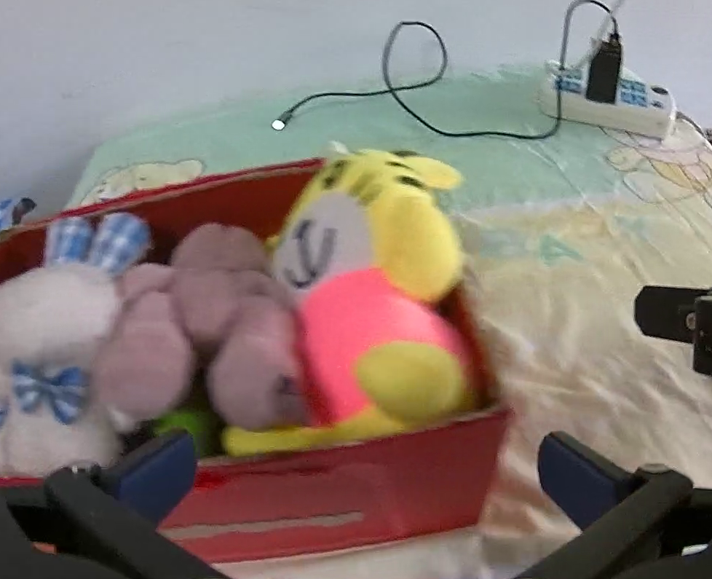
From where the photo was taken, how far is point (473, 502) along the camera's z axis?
25.5 centimetres

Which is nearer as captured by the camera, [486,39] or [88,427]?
[88,427]

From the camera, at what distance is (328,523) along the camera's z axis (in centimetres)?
24.4

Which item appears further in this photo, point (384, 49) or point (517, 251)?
point (384, 49)

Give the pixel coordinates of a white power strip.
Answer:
[634, 112]

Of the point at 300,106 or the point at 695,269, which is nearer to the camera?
the point at 695,269

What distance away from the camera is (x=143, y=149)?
24.36 inches

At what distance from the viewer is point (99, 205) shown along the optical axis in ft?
1.05

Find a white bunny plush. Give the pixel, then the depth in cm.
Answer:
(38, 358), 21.8 cm

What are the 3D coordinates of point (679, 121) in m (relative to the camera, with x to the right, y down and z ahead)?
(0.403, -0.214, 0.569)

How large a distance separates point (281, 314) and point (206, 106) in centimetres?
50.9

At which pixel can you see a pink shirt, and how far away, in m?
(378,299), 0.241 m

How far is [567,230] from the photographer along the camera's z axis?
0.45m

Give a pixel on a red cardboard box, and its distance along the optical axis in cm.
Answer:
(327, 497), 22.1 cm

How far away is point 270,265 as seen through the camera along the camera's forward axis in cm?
30.2

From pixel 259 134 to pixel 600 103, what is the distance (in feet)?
1.30

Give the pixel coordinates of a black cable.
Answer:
[416,79]

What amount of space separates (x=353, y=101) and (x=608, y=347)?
0.43 m

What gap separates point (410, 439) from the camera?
0.647 feet

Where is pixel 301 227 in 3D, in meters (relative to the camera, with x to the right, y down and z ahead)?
(-0.029, -0.032, 0.281)

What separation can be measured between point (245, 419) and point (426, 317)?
0.09m

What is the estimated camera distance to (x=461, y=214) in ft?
1.56

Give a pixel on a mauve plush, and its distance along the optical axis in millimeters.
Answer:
[211,329], 240 millimeters
